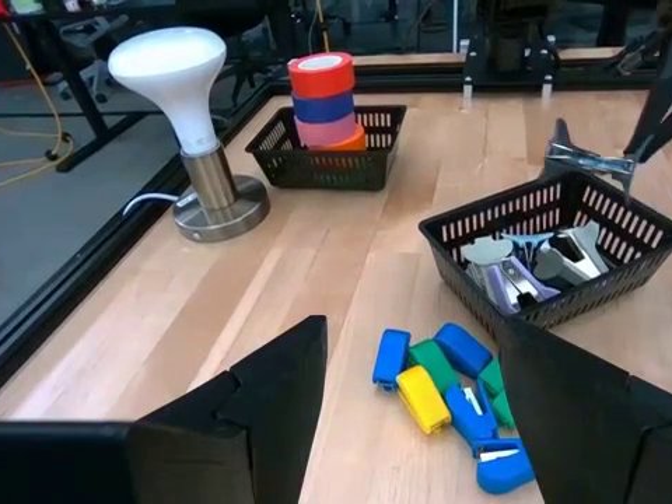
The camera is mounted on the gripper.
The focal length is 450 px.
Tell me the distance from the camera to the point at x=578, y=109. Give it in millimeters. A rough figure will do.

It's roughly 564 millimetres from the lens.

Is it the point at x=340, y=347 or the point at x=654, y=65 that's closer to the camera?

The point at x=340, y=347, by the look of it.

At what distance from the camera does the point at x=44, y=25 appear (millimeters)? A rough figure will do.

It's 2502 millimetres away.

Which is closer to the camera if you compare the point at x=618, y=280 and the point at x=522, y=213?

The point at x=618, y=280 is nearer the lens.

